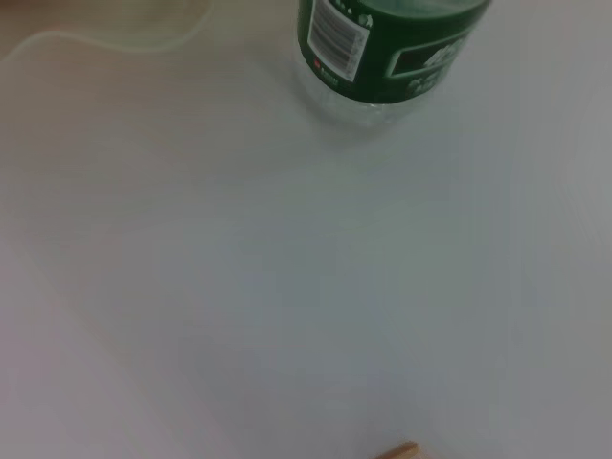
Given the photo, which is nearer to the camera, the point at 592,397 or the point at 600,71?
the point at 592,397

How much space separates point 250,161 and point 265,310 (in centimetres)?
5.9

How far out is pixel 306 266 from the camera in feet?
0.727

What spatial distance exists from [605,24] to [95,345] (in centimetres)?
24.5

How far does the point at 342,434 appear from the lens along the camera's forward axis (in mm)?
209

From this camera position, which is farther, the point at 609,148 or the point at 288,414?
the point at 609,148

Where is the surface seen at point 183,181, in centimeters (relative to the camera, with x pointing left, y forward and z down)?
(4.7, 22.6, -1.9)

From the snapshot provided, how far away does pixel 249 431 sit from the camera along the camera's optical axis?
0.680ft

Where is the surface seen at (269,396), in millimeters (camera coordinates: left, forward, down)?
(13, 210, 60)

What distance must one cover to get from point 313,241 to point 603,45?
15.0cm

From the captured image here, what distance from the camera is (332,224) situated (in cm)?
22.6

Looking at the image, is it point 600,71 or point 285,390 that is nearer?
point 285,390

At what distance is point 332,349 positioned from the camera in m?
0.215

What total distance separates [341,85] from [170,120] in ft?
0.240

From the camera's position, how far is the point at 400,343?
218mm

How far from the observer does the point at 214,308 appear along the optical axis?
0.216 metres

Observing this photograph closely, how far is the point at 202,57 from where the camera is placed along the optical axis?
237 millimetres

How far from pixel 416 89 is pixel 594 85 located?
97mm

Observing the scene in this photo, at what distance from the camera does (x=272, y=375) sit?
21.2 cm

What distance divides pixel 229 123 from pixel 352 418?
12.2cm

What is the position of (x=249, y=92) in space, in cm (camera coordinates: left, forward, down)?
(2.3, 23.5, -5.5)
